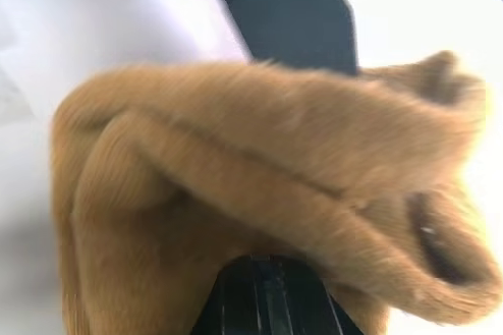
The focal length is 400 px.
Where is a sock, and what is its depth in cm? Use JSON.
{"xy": [204, 168], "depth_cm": 7.0}
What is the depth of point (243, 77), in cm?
6.3
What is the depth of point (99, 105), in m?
0.073
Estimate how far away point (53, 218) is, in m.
0.083
